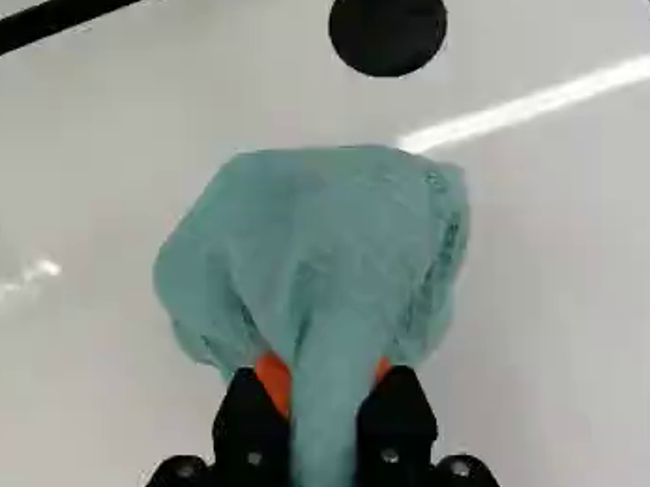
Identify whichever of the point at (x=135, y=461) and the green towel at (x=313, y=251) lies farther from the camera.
point at (x=135, y=461)
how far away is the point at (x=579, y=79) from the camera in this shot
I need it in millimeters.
344
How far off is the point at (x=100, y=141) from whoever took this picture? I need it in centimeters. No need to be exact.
35
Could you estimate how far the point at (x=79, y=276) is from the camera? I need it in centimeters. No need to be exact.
33
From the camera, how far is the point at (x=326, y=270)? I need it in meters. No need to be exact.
0.13
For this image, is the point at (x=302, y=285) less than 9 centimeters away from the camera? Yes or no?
no
